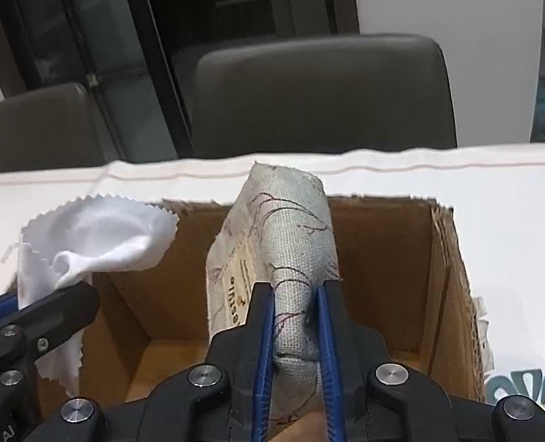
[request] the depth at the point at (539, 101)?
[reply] From the viewpoint of this photo, the point at (539, 101) is 137 cm away.
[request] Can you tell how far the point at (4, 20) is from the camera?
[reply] The point at (4, 20) lies at roughly 143 cm from the camera.
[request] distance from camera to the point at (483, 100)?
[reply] The point at (483, 100) appears at a camera distance of 121 cm.
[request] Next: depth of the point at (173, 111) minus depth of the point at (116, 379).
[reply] The camera's distance to the point at (173, 111) is greater than its distance to the point at (116, 379) by 131 cm.
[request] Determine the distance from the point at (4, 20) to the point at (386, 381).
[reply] The direct distance between the point at (4, 20) and the point at (386, 381) works out to 203 cm.
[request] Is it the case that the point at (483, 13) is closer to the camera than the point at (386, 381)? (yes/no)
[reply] No.
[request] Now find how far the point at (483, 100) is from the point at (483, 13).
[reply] The distance from the point at (483, 13) to the point at (483, 100) is 30 cm.
